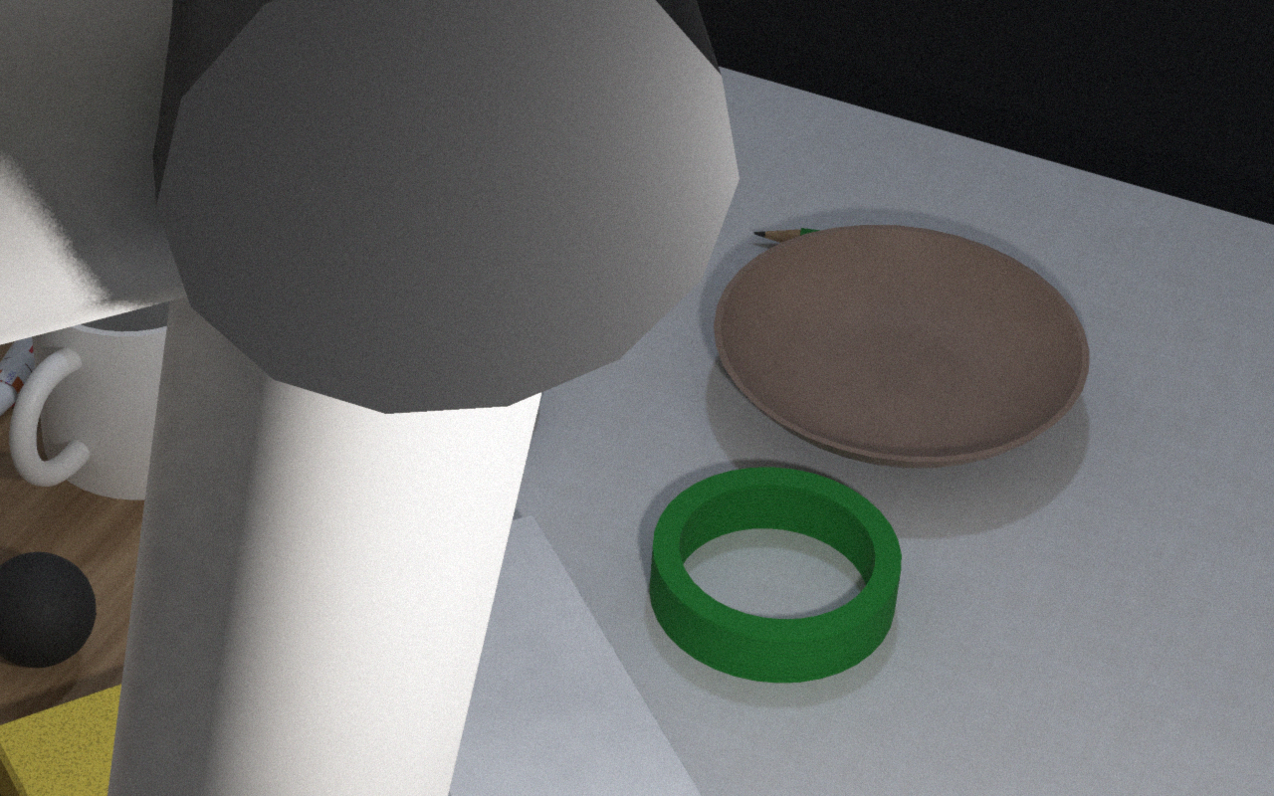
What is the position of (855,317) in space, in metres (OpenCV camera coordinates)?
(0.095, -0.035, 1.263)

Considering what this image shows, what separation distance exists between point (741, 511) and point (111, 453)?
0.249 m

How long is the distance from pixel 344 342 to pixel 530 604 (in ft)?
1.764

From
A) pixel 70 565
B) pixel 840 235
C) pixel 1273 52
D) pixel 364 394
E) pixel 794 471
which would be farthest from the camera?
pixel 1273 52

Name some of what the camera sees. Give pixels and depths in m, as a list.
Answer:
- ball (44, 609): 1.052 m

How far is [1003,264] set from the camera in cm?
126.1

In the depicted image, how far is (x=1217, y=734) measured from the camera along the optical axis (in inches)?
42.87

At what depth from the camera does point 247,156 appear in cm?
53.0

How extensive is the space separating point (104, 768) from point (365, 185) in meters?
0.506

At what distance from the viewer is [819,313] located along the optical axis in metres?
1.260

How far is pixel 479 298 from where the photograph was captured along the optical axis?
0.561 meters

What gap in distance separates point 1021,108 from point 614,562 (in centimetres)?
51.1

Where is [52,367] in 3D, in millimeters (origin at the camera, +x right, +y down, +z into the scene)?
(-222, -12, 1099)

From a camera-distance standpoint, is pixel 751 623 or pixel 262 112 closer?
pixel 262 112

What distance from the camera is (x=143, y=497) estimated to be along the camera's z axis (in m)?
1.152

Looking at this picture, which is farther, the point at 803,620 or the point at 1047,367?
the point at 1047,367

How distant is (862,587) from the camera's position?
114.0 cm

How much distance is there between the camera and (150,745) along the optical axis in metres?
0.681
